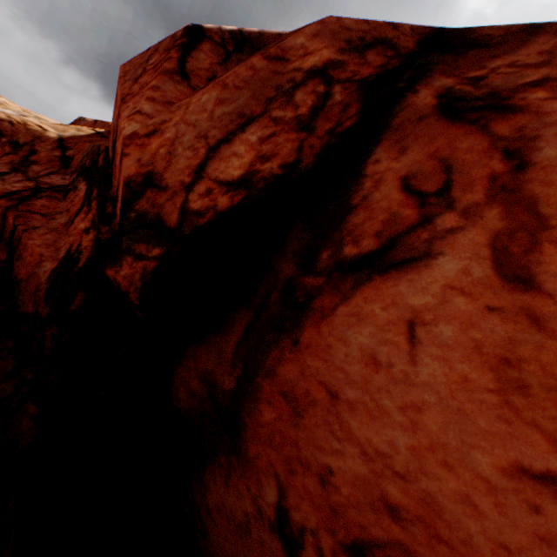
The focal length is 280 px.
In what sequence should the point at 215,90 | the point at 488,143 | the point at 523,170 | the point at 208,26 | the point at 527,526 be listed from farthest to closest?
the point at 208,26
the point at 215,90
the point at 488,143
the point at 523,170
the point at 527,526

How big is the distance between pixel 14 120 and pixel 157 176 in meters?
6.45

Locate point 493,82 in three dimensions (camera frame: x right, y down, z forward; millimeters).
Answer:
(2645, -2410, 3420)

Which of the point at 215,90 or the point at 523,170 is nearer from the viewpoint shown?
the point at 523,170

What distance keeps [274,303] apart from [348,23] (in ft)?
14.2

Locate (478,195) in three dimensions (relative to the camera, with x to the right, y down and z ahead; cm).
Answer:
(227, -94, 316)

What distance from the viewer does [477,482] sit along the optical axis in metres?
2.63

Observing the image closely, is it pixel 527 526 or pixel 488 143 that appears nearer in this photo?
pixel 527 526

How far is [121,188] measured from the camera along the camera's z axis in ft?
16.4

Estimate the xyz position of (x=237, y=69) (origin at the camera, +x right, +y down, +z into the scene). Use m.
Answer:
(-0.68, -3.43, 4.56)

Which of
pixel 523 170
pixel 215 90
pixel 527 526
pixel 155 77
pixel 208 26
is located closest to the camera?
pixel 527 526

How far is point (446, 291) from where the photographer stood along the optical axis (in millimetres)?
3137

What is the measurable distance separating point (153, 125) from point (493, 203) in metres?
5.03

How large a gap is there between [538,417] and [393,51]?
478 centimetres

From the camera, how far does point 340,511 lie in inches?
129

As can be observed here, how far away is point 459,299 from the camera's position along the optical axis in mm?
3045

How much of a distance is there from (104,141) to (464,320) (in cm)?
929

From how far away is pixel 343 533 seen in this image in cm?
321

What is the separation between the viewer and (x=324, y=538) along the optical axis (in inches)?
131

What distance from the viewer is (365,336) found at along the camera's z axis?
357cm

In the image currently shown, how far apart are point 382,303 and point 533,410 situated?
1.67 meters

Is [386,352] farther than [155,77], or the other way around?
[155,77]

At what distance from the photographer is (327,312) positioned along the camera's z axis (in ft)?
13.1
